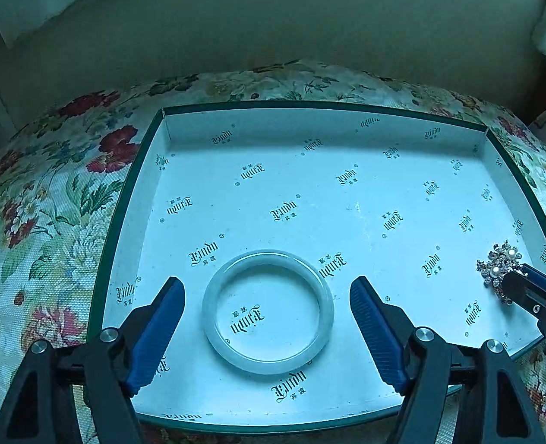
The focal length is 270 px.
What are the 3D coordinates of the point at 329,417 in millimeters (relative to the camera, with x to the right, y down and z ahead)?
(29, 99, 106)

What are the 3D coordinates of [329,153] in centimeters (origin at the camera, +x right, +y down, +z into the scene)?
(4.7, -5.5, 21.0)

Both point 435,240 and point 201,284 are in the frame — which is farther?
point 435,240

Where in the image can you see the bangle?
[268,312]

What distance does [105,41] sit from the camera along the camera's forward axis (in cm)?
28.0

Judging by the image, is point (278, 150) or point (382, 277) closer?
point (382, 277)

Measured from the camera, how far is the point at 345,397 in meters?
0.112

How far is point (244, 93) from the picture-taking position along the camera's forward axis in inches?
10.80

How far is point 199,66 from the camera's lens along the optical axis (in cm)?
34.8

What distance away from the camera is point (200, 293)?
5.61 inches

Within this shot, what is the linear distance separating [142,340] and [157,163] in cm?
14.8

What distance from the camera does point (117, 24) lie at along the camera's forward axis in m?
0.267

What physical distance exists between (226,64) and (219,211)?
0.298m

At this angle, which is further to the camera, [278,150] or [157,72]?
[157,72]

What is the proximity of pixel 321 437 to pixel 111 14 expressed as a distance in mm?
519

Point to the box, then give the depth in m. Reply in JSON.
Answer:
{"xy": [125, 210], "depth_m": 0.140}

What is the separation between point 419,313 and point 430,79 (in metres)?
0.473

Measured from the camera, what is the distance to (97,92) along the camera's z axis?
1.055 feet

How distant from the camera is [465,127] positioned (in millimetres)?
206
